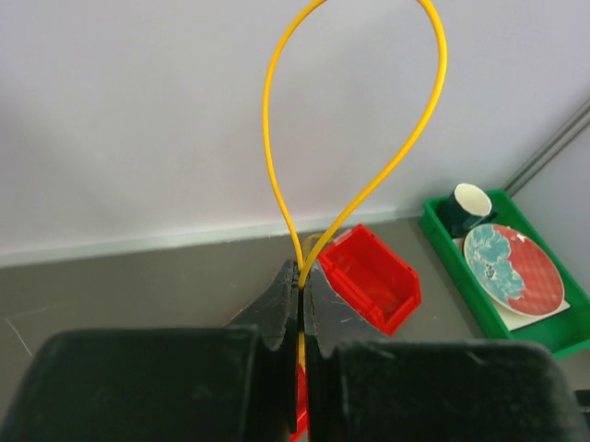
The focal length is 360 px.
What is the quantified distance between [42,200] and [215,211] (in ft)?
0.854

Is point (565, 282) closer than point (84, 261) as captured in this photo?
No

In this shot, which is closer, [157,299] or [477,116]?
[157,299]

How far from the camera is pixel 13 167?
0.462 meters

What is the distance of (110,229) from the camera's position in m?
0.614

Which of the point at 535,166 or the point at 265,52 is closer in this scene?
the point at 265,52

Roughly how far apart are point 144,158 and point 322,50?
0.945ft

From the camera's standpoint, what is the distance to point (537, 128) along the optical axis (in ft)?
2.436

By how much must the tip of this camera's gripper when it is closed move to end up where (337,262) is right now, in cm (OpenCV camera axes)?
(7.0, 5.8, 52.6)

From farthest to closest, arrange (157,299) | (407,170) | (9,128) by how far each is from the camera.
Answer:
1. (407,170)
2. (157,299)
3. (9,128)

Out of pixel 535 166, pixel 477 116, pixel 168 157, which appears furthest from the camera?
pixel 535 166

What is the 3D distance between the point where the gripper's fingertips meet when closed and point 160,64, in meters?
0.366

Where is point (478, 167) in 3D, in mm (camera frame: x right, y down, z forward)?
(402, -122, 802)

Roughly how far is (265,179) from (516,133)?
1.737ft

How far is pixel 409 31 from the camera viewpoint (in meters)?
0.470

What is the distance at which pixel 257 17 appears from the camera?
1.311ft

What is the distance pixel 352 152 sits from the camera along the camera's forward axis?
2.077 feet

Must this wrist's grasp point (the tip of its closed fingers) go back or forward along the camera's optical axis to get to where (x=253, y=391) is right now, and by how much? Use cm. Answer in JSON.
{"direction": "back", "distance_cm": 10.9}

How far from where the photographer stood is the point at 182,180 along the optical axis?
22.43 inches

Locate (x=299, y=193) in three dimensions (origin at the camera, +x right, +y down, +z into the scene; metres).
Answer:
(-0.001, -0.053, 0.688)

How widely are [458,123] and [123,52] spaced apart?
55.2 cm

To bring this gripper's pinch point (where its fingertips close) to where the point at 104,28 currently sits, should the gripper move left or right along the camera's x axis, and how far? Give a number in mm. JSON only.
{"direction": "left", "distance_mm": 200}

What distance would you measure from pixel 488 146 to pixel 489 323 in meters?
0.358

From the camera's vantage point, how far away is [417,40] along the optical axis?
484mm

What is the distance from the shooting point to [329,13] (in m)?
0.419

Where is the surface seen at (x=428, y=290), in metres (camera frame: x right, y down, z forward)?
(0.258, 0.139, 0.722)

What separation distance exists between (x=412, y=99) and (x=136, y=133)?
1.362 feet
